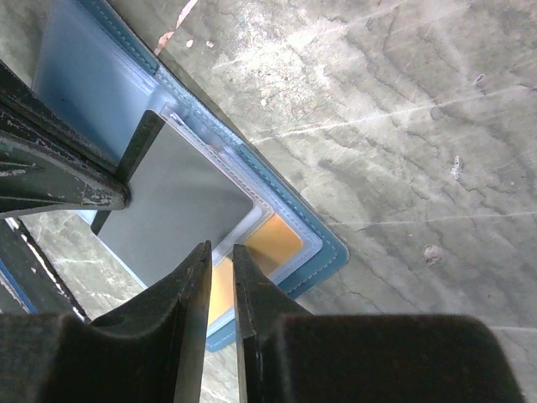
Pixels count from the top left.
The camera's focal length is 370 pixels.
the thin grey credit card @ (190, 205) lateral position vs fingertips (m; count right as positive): -0.014
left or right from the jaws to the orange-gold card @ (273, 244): right
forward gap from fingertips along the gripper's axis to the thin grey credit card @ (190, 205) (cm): 1.9
